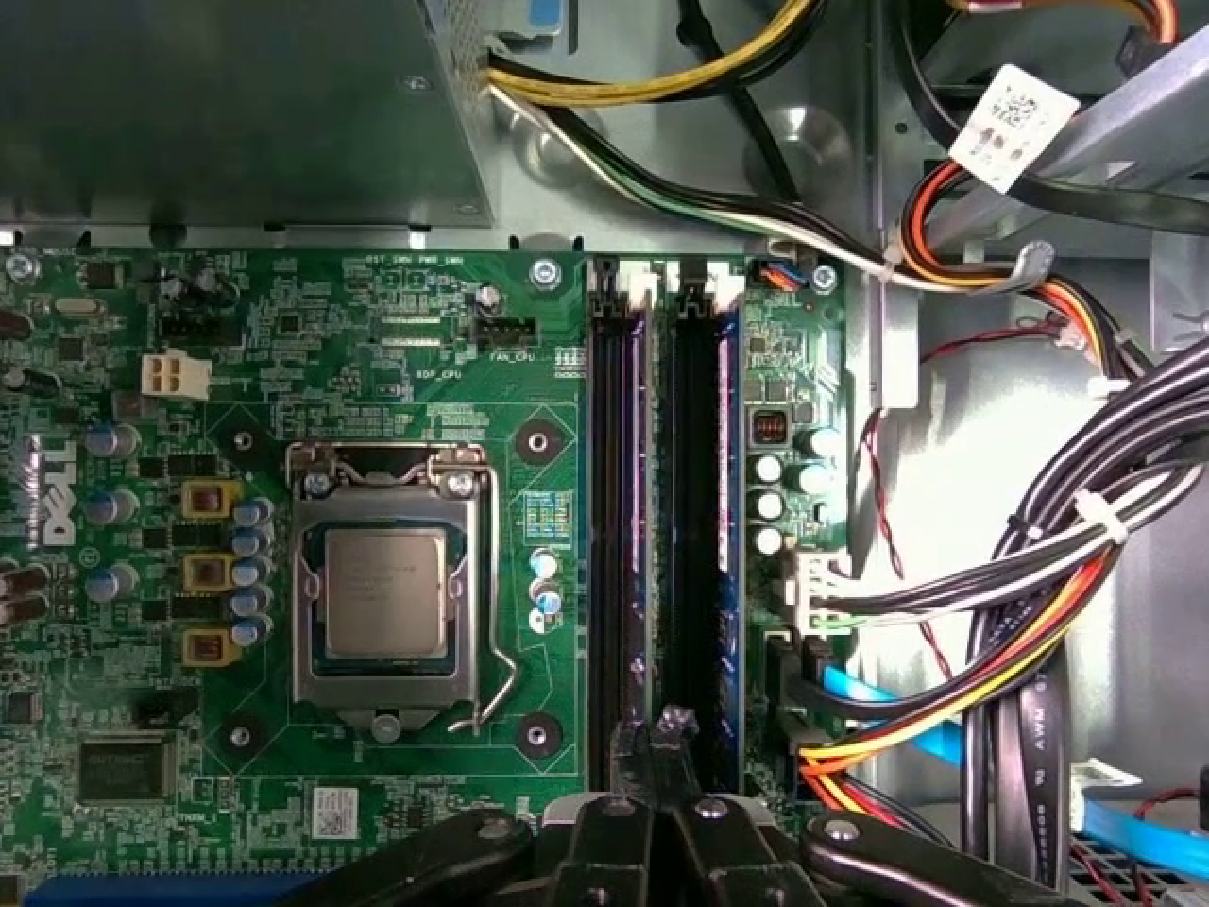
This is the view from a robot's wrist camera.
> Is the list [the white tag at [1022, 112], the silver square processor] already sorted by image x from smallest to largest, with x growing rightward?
no
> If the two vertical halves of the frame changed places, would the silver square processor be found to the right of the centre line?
yes
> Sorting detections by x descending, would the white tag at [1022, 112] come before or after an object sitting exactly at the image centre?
before
